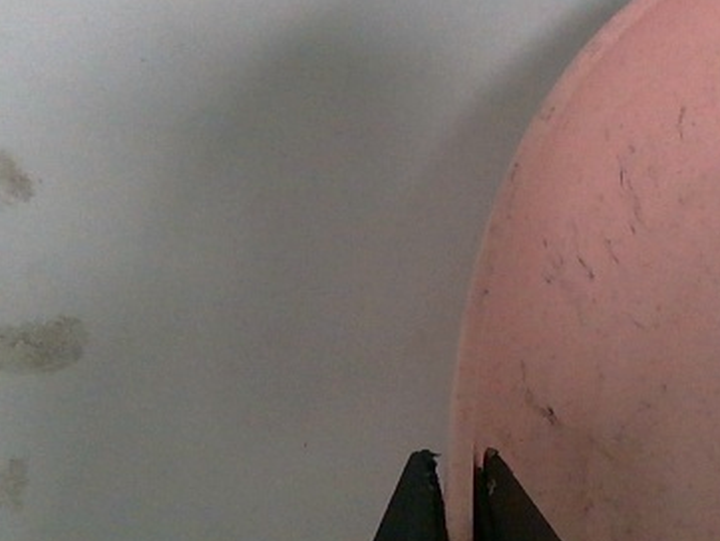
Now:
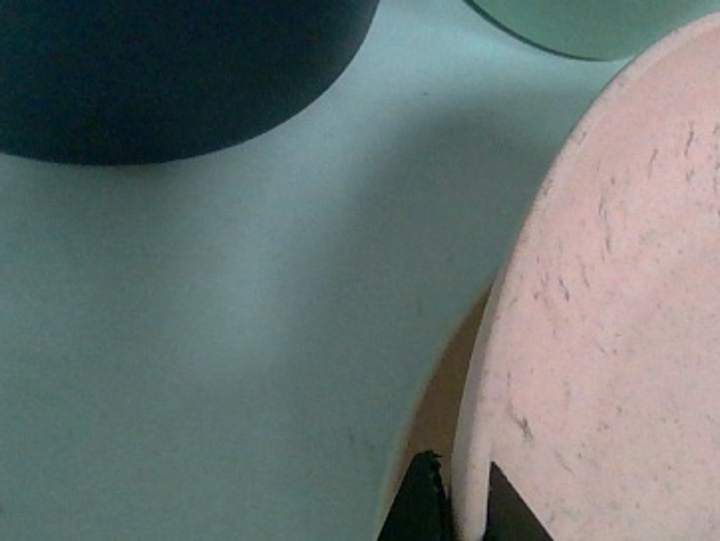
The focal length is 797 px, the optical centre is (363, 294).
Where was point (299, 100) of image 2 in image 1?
out of view
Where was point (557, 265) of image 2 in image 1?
moved
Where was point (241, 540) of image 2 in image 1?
out of view
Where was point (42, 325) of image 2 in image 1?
out of view
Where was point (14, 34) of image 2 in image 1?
out of view
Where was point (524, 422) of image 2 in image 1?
moved
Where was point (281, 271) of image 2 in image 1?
out of view
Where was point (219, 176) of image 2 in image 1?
out of view
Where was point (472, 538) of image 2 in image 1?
on the gripper
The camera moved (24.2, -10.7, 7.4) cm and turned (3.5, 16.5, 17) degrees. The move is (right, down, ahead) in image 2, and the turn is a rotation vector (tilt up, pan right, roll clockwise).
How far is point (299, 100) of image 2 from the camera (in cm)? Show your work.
Same point in image 1: out of view, so can't triangulate
Estimated depth ≈ 20.9 cm
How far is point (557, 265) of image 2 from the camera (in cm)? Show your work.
Same point in image 1: it moved, so can't triangulate
Estimated depth ≈ 13.3 cm
